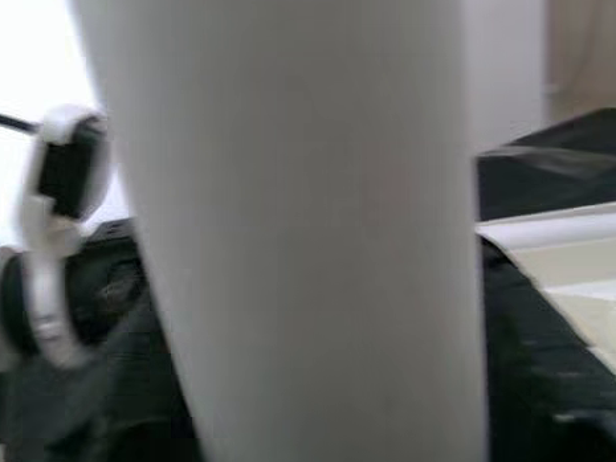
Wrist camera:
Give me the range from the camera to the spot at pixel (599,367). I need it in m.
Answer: The range from the camera to the spot at pixel (599,367) is 0.065 metres.
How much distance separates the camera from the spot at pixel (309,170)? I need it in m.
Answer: The depth of the spot at pixel (309,170) is 0.055 metres.
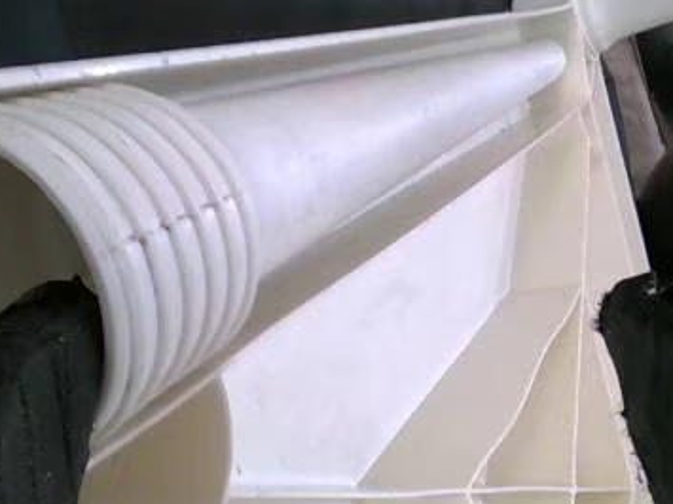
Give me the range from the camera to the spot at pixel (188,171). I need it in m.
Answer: The range from the camera to the spot at pixel (188,171) is 0.096 metres.
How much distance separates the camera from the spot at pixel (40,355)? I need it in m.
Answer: The depth of the spot at pixel (40,355) is 0.075 metres.
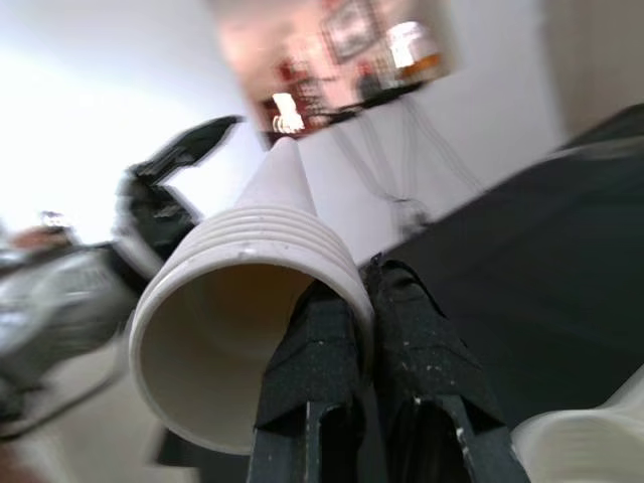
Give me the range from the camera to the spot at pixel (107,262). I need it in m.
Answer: The range from the camera to the spot at pixel (107,262) is 0.252 metres.
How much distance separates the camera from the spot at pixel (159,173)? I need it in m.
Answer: The depth of the spot at pixel (159,173) is 0.246 metres.
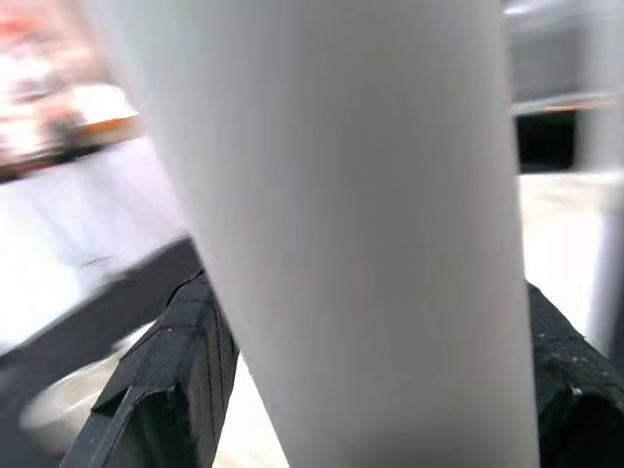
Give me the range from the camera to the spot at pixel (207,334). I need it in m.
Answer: The range from the camera to the spot at pixel (207,334) is 0.069 metres.
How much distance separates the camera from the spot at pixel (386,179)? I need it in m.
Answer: The depth of the spot at pixel (386,179) is 0.046 metres.
